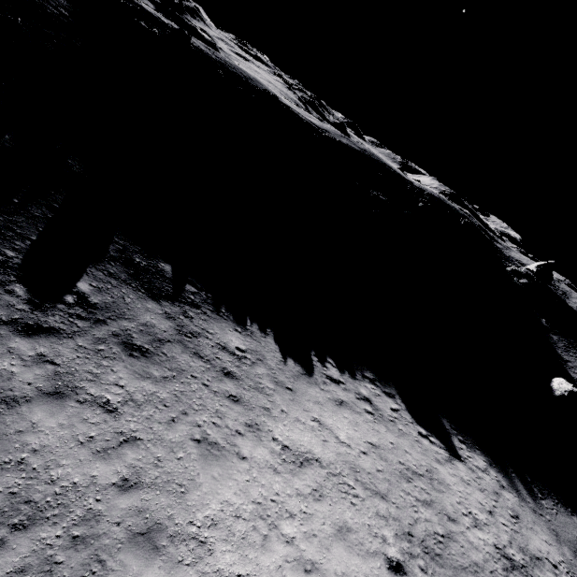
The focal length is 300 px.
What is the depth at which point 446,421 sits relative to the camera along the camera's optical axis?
17929 millimetres

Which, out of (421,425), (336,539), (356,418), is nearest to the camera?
(336,539)

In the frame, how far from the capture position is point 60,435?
23.8ft

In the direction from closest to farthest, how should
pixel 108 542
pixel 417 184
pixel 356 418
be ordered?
pixel 108 542 < pixel 356 418 < pixel 417 184

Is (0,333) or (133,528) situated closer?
(133,528)

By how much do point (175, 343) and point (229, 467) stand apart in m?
4.60

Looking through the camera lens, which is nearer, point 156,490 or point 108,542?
point 108,542

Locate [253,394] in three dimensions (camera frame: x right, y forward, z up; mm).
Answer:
(-1327, 11401, -4058)

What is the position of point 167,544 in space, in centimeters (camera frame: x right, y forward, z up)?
(-282, 693, -599)

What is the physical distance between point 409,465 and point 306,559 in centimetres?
706

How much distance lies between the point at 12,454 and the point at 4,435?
0.49 m

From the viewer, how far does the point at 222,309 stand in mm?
13714

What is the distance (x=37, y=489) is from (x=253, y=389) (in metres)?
6.57

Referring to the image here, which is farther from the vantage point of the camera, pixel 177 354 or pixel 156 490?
pixel 177 354

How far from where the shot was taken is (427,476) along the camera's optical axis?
13374 millimetres

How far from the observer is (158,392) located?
9.40 metres

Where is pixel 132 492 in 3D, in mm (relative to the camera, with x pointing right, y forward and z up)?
(-3807, 7247, -4978)

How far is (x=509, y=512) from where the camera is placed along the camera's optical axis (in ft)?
48.9

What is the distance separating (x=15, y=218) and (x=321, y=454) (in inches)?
543

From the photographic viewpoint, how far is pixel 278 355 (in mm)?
13690

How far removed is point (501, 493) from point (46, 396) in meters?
21.0

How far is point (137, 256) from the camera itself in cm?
1276

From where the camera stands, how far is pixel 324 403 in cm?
1318
